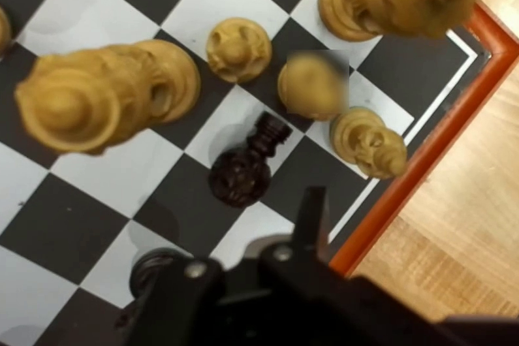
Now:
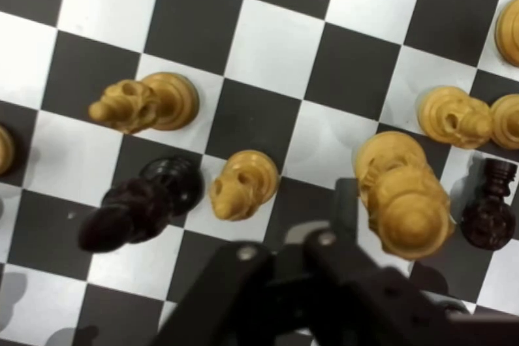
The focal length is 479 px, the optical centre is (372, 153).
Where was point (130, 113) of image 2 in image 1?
out of view
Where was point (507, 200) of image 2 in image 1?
[271, 162]
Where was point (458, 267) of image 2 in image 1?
[198, 217]
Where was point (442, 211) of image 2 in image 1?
[114, 104]
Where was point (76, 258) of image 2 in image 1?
out of view
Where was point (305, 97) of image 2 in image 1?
out of view
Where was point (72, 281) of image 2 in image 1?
out of view
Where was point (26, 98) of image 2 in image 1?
out of view
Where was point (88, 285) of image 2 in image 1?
out of view
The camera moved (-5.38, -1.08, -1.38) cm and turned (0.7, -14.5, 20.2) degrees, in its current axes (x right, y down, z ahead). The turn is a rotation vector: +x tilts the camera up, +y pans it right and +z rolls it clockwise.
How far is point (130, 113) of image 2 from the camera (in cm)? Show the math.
Same point in image 1: out of view, so can't triangulate
Depth ≈ 18.1 cm
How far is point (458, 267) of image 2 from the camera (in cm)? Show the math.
Same point in image 1: (198, 217)
Lens distortion: small
Without the rotation = (198, 217) rotated by (-0.7, 14.5, -20.2) degrees = (355, 253)
Disparity in x = 355 - 458 = -103 px
Pixels from centre = 355 - 372 = -17 px
Depth = (focal length * move right - pixels from centre * move ahead) / disparity = (479 * (-5.38) - (-17) * (-1.38)) / (-103) = (-2577.02 - 23.46) / (-103) = -2600.48 / (-103) = 25.2 cm
